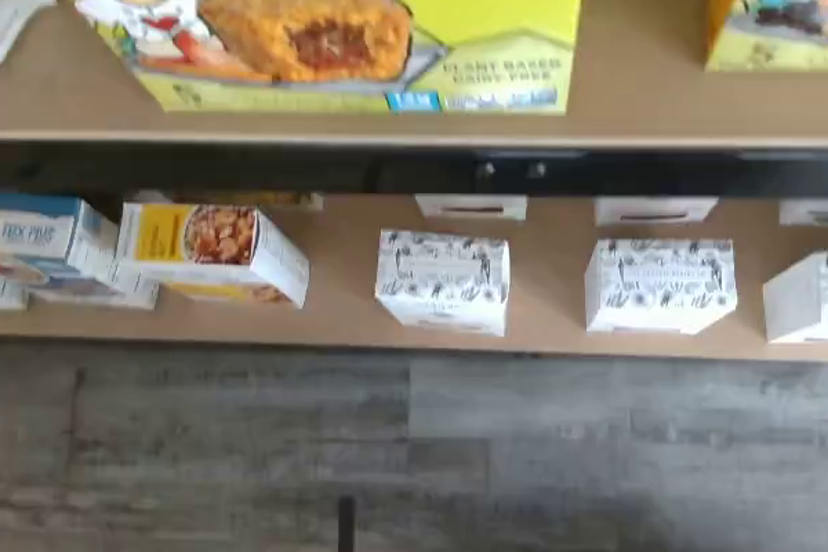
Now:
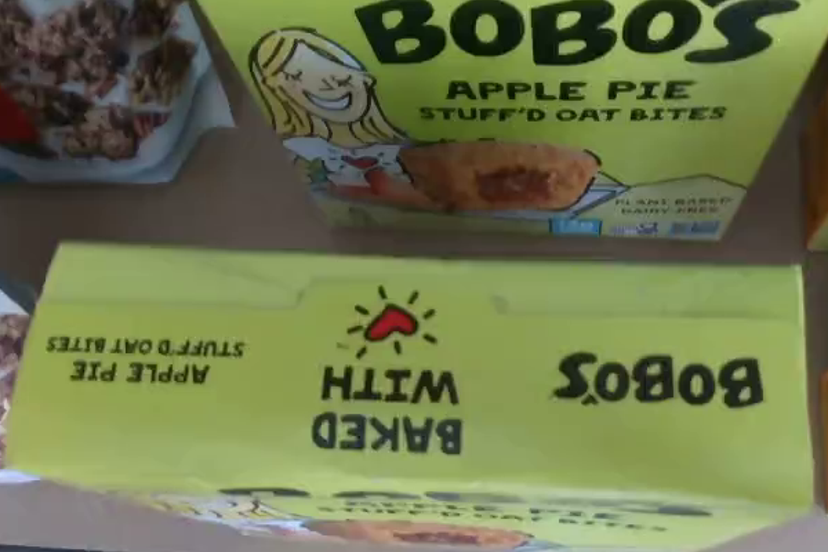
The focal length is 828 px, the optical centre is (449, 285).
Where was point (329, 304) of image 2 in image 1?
out of view
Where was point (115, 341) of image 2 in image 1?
out of view
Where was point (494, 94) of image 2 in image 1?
out of view
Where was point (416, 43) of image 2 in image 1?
out of view
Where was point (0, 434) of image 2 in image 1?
out of view
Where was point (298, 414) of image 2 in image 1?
out of view
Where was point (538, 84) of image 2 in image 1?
out of view
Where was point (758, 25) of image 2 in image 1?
out of view
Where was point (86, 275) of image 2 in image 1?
out of view
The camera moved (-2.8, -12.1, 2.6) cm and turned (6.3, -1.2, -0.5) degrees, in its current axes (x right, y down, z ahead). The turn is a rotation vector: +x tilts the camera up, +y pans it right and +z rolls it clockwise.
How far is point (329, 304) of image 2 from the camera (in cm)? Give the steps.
Match in image 1: out of view, so can't triangulate
Depth by eye ~ 16.5 cm
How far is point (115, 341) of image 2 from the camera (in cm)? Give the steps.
Match in image 1: out of view, so can't triangulate
Depth by eye ~ 16.7 cm
